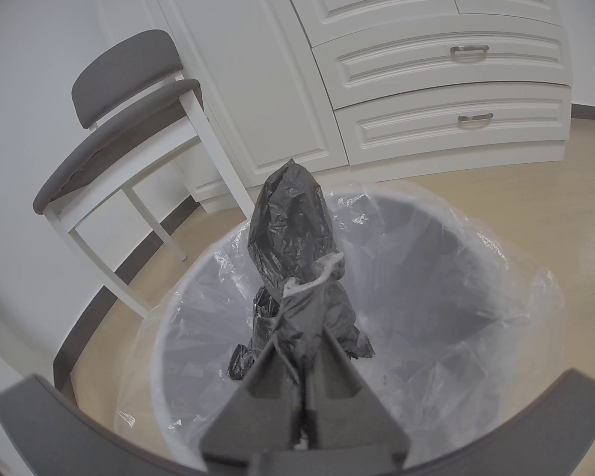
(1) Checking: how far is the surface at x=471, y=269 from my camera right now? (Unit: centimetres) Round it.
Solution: 8 centimetres
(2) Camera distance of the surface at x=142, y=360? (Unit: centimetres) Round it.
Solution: 40 centimetres
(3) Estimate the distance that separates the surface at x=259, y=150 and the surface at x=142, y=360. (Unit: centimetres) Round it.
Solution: 75 centimetres
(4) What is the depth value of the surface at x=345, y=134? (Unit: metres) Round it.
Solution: 0.52 metres
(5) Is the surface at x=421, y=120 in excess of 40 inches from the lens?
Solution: No
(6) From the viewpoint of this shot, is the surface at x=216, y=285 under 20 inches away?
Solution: Yes
